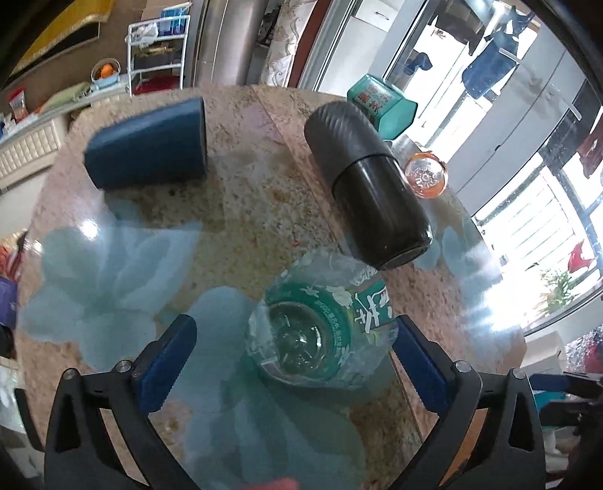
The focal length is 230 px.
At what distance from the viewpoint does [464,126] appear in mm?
1521

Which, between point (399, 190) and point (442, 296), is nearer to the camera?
point (399, 190)

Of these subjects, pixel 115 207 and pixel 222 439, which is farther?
pixel 115 207

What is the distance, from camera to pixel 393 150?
1.139 feet

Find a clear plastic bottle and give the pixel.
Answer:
(320, 339)

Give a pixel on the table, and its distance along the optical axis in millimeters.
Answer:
[245,211], 194 millimeters

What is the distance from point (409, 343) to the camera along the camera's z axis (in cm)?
8.6

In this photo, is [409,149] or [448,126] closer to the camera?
[409,149]

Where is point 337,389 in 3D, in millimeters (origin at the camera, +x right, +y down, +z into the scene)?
(29, 98, 142)

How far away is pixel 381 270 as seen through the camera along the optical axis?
0.205 meters

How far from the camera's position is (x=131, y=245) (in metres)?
0.148

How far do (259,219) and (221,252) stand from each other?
4.4 centimetres

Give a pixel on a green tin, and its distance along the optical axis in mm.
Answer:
(376, 102), 292 mm

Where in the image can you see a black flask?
(367, 200)

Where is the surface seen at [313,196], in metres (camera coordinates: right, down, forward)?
(0.017, -0.054, 0.227)

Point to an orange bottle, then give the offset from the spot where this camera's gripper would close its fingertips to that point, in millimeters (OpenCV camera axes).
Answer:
[425, 175], offset (171, -134, 130)

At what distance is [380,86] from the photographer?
28.5 cm

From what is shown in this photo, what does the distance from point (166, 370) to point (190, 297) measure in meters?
0.079

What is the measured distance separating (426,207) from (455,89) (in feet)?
7.376

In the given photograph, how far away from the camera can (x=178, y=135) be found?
0.455ft

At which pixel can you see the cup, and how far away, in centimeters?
[149,145], 13.6 centimeters

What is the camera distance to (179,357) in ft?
0.276

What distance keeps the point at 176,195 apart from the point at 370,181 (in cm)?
16.5
